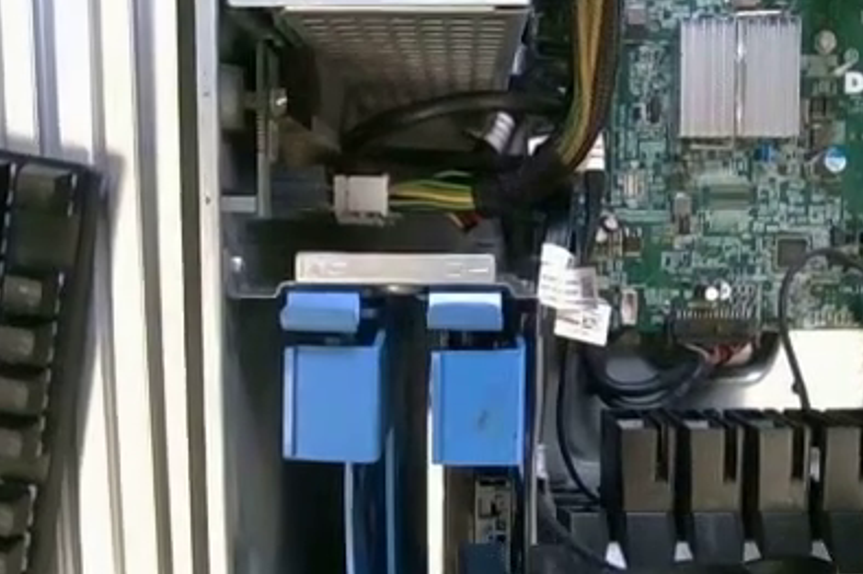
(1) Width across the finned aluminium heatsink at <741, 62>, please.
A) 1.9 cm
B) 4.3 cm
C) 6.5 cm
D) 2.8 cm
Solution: B) 4.3 cm
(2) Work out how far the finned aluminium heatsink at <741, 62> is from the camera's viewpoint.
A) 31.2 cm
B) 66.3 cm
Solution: A) 31.2 cm
